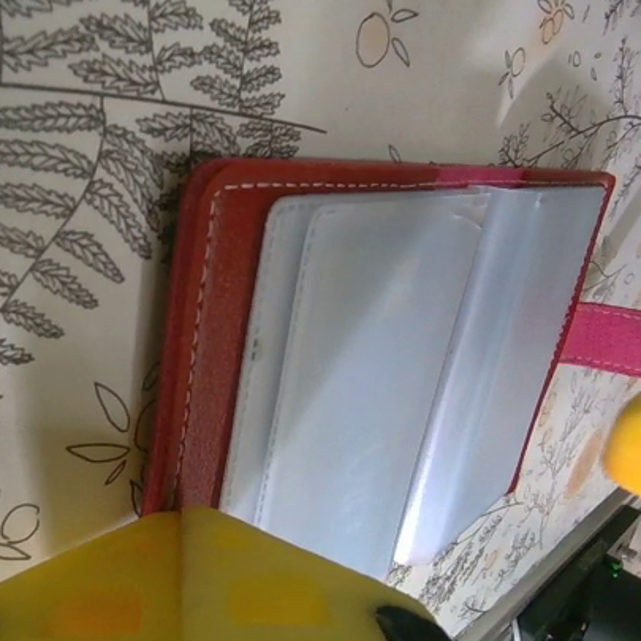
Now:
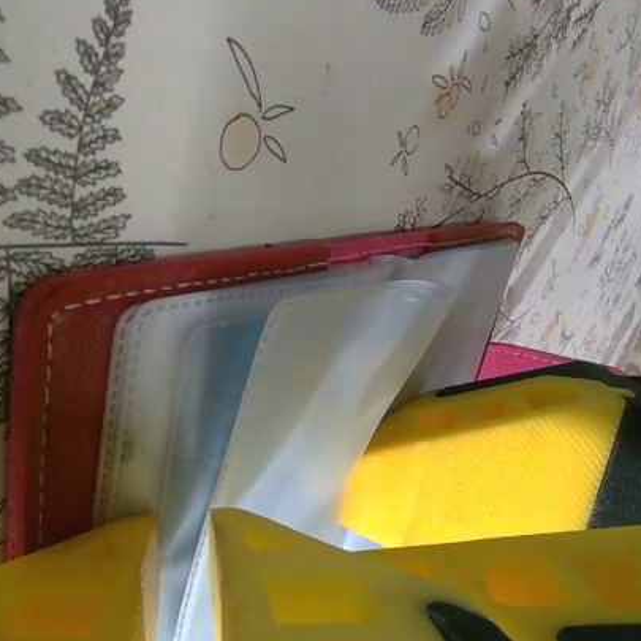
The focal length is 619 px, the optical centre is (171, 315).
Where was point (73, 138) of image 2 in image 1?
[245, 14]
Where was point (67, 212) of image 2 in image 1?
[237, 83]
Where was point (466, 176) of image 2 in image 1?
[566, 108]
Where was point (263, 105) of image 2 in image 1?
[393, 7]
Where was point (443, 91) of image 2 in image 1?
[548, 15]
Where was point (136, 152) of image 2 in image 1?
[292, 36]
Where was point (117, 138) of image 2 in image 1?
[278, 20]
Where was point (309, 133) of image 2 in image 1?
[429, 41]
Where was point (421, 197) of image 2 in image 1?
[524, 123]
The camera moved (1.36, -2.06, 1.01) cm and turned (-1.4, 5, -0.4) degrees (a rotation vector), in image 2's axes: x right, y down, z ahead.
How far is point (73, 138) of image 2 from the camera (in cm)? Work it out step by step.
In image 1: (245, 14)
Lens distortion: small
With the camera's turn undone = (245, 14) rotated by (1.4, -5, 0.4) degrees = (193, -2)
Shift in y = -2 − 138 = -140 px
Pixels from centre = -2 − 315 = -317 px
Depth = (focal length × move down − pixels from centre × move ahead) ÷ shift = (619 × (-2.06) − (-317) × 1.01) ÷ (-140) = (-1275.14 − (-320.17)) ÷ (-140) = -954.97 ÷ (-140) = 6.8 cm
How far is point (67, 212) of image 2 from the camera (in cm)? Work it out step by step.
In image 1: (237, 83)
Lens distortion: small
With the camera's turn undone = (237, 83) rotated by (1.4, -5, 0.4) degrees = (185, 67)
Shift in y = 67 − 212 = -145 px
Pixels from centre = 67 − 315 = -248 px
Depth = (focal length × move down − pixels from centre × move ahead) ÷ shift = (619 × (-2.06) − (-248) × 1.01) ÷ (-145) = (-1275.14 − (-250.48)) ÷ (-145) = -1024.66 ÷ (-145) = 7.1 cm
